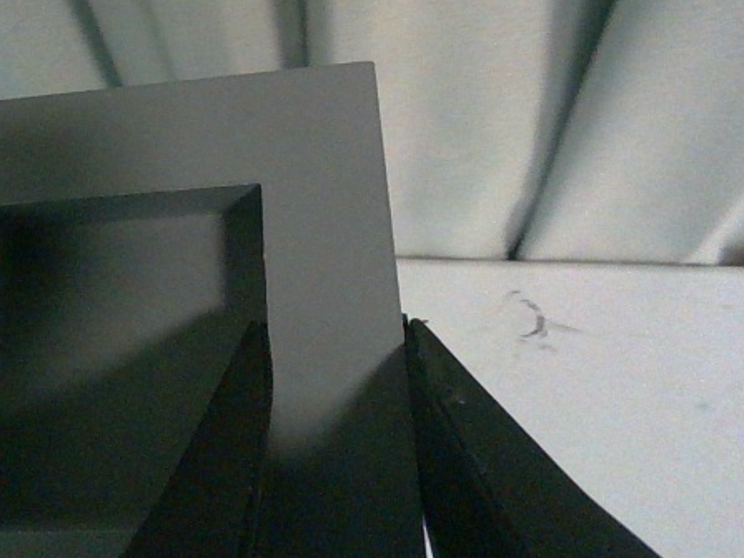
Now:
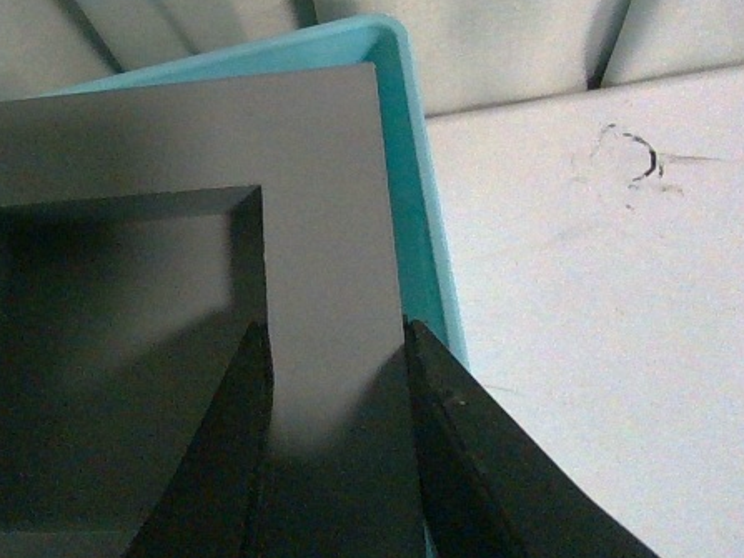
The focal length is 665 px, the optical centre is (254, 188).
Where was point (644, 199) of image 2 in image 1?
[528, 351]
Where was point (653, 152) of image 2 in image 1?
[540, 317]
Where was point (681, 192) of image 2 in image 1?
[555, 351]
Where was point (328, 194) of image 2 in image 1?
moved
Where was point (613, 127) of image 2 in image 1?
[516, 293]
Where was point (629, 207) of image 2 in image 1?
[517, 356]
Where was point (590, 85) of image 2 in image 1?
[505, 256]
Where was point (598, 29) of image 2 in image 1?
[513, 220]
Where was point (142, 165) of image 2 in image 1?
moved
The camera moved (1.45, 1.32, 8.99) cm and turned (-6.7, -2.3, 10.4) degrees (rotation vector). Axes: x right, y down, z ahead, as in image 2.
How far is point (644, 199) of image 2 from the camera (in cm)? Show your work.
In image 1: (528, 351)
Lens distortion: small
Corrected for the turn = (528, 351) rotated by (6.7, 2.3, -10.4) degrees = (573, 219)
Shift in x = 573 - 644 = -71 px
Pixels from centre = 573 - 254 = 319 px
Depth = (focal length * move right - pixels from centre * move ahead) / shift = (665 * 1.45 - 319 * 8.99) / (-71) = (964.25 - 2867.81) / (-71) = -1903.56 / (-71) = 26.8 cm
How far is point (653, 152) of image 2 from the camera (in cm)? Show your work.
In image 1: (540, 317)
Lens distortion: small
Corrected for the turn = (540, 317) rotated by (6.7, 2.3, -10.4) degrees = (581, 184)
Shift in x = 581 - 653 = -72 px
Pixels from centre = 581 - 254 = 327 px
Depth = (focal length * move right - pixels from centre * move ahead) / shift = (665 * 1.45 - 327 * 8.99) / (-72) = (964.25 - 2939.73) / (-72) = -1975.48 / (-72) = 27.4 cm
